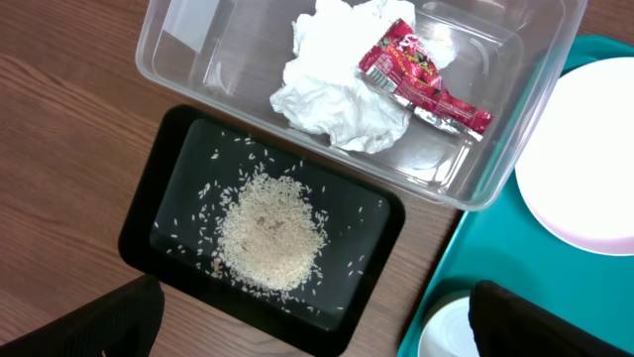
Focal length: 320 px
the crumpled napkin near 327,88 left-right offset relative to the gripper = right 1.0 cm
gap fingertips the red wrapper near 421,79 = 27.4 cm
Hand cam up/down from the gripper's centerline for the crumpled napkin near 327,88 = up
